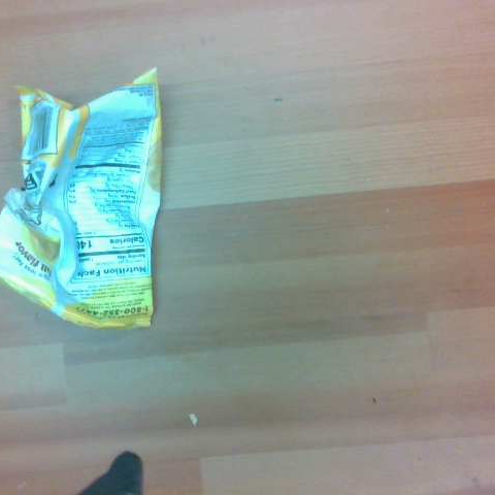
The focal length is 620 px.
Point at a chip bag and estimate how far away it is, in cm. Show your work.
Location: (68, 242)
Edges: (9, 191), (158, 200)
Span in the image = √((158 - 9)² + (200 - 191)²) = 149 px
True span ≈ 9.6 cm
Depth = focal length × true span / span in the image = 620 × 9.6 / 149 = 39.9 cm
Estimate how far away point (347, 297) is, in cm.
42.2
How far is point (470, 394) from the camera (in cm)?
41.9
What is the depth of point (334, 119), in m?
0.425
